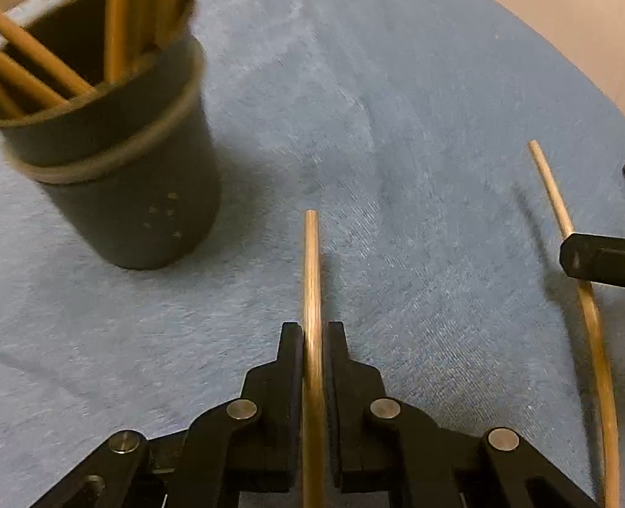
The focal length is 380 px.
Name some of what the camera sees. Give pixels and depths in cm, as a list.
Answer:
- blue-covered bench (409, 71): 23.3 cm
- dark holder (125, 170): 10.5 cm
- chopstick (312, 269): 14.3 cm

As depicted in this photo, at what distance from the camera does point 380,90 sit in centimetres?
22.2

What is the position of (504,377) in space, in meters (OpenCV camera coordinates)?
(0.086, 0.057, 0.150)

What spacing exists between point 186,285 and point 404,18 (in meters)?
0.268

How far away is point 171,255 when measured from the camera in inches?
6.27

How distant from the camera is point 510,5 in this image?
402 mm

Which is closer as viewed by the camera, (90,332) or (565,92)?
(90,332)

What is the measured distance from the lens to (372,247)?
17.5 centimetres

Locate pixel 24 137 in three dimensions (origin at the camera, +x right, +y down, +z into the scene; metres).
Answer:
(-0.078, -0.030, 0.078)

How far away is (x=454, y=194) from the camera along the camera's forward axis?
0.625 ft

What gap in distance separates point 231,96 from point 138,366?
16.0 cm

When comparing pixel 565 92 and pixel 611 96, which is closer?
pixel 565 92

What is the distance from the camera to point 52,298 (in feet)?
0.500

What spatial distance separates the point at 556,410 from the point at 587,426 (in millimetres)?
25

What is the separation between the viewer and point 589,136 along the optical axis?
22.6 cm

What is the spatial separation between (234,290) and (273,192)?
2.11 inches

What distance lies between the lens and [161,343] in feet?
0.491

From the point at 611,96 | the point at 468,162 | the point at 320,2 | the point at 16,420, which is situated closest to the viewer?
the point at 16,420
